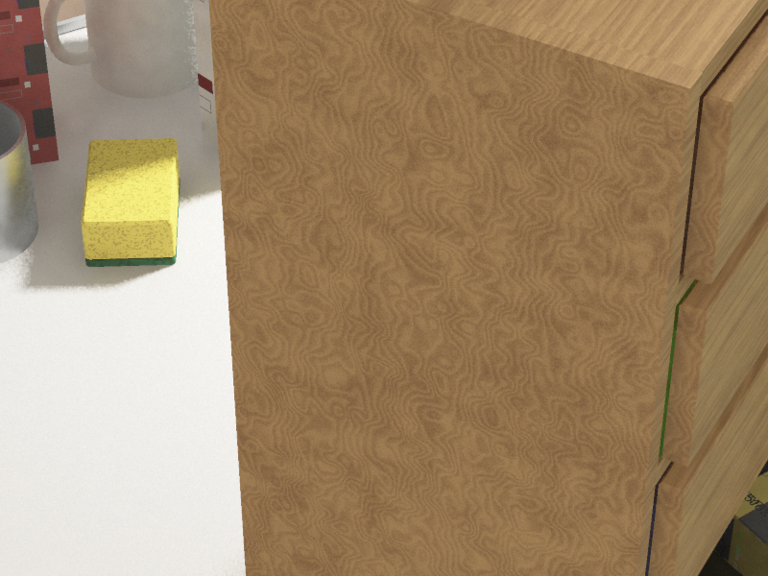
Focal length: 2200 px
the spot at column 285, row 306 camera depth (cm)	97.9
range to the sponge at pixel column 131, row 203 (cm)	152.2
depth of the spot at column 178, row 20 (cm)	164.7
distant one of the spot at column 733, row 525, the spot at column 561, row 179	spot at column 733, row 525
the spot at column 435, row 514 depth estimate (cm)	101.2
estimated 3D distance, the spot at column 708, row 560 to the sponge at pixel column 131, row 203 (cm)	53.6
